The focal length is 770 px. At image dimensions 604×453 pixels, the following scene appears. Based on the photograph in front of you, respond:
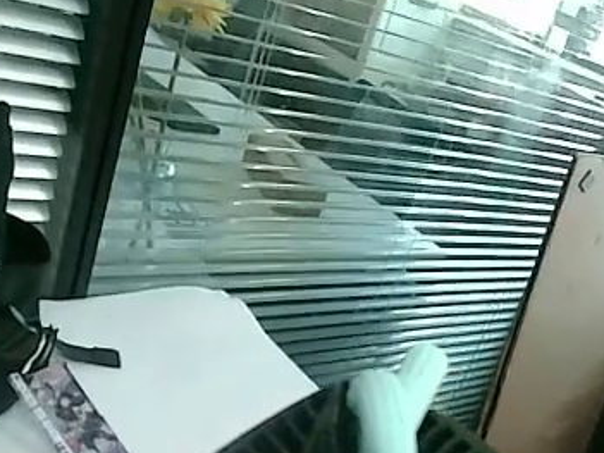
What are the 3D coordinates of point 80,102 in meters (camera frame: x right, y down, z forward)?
(-0.198, -0.111, 0.745)

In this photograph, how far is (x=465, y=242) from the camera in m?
1.136

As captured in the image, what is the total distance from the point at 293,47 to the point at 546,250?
52.6 centimetres

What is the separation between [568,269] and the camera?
1190mm

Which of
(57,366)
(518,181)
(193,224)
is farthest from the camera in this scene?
(518,181)

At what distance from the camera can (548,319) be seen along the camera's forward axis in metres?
1.208

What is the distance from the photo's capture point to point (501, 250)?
1.190m

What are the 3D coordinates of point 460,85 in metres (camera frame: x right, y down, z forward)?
(0.200, -0.179, 0.978)

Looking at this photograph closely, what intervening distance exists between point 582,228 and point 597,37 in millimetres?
285

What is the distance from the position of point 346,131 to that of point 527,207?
39.0 cm

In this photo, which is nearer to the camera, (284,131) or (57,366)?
(57,366)

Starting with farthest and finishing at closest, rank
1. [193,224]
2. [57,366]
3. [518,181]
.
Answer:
[518,181]
[193,224]
[57,366]

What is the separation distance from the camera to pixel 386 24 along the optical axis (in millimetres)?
877

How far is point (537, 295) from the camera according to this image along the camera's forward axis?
45.56 inches

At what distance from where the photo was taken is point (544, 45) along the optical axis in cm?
101.8

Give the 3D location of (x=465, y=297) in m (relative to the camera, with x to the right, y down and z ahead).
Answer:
(0.257, 0.111, 1.200)

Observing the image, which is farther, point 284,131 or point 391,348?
point 391,348

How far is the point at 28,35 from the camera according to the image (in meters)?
0.701

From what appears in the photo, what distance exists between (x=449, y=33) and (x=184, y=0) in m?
0.334

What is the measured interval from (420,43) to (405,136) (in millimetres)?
117

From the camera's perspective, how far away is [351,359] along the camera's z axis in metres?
1.131

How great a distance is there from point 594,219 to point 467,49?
0.395 metres

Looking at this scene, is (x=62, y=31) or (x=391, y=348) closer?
(x=62, y=31)
